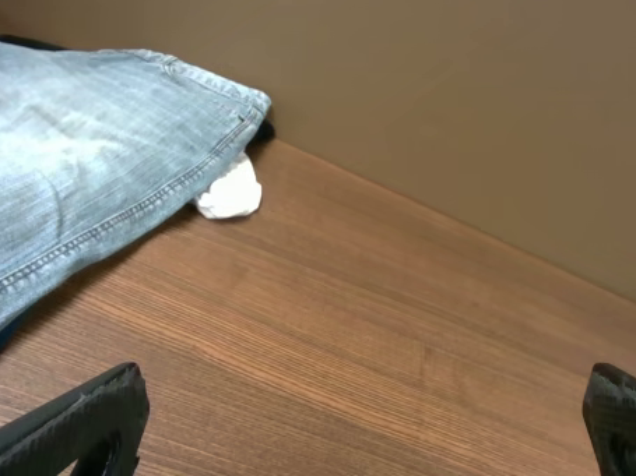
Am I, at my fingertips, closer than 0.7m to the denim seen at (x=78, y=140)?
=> Yes.
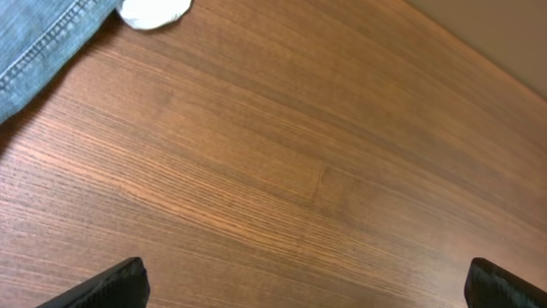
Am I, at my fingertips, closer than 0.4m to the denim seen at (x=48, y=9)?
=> Yes.
